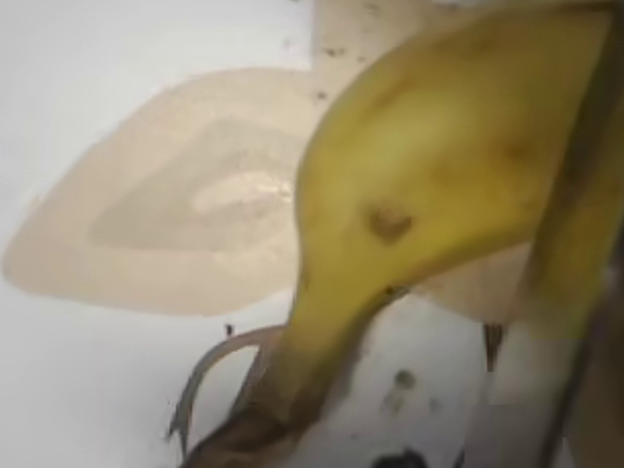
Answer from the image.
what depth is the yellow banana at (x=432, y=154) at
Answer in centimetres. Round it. Estimated at 14 centimetres.
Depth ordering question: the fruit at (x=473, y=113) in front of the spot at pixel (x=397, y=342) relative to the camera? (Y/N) Y.
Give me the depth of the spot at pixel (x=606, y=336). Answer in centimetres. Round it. The camera is 16 centimetres from the spot at pixel (x=606, y=336).
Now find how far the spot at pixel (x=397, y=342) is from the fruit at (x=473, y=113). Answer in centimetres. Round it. The distance is about 5 centimetres.
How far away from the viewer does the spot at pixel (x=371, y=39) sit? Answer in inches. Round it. Estimated at 6 inches.
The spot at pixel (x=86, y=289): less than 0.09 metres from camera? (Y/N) N.
